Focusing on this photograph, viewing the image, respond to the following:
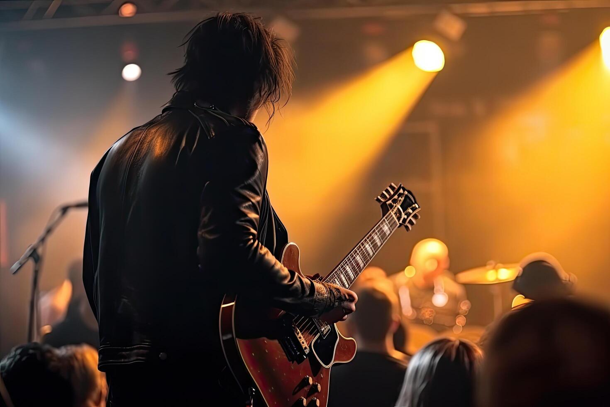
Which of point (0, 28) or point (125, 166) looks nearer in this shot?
point (125, 166)

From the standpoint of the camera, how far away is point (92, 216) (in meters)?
1.84

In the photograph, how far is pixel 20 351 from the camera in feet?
6.90

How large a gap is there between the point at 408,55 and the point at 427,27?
303mm

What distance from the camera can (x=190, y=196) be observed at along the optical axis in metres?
1.64

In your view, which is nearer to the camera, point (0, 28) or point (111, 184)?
point (111, 184)

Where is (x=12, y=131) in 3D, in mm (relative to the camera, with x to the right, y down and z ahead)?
(-2756, -679, 5977)

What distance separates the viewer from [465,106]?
630 cm

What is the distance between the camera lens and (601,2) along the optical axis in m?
5.74

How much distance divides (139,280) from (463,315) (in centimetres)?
512

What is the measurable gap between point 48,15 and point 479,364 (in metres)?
5.37

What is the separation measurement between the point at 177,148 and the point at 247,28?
18.5 inches

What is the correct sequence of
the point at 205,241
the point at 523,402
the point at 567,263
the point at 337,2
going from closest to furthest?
the point at 523,402 < the point at 205,241 < the point at 337,2 < the point at 567,263

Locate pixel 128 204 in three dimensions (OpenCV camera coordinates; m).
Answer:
(-0.47, 0.00, 1.68)

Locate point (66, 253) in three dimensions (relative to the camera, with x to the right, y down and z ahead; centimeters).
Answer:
(-223, 46, 593)

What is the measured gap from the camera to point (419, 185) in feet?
20.8

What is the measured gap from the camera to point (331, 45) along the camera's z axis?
6027 mm

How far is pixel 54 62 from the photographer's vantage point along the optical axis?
5.96 metres

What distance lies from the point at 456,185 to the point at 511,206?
2.15 ft

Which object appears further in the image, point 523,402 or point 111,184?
point 111,184

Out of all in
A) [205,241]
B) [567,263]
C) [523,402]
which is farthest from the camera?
[567,263]

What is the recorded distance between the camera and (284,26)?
5770 mm

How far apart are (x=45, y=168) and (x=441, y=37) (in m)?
3.94
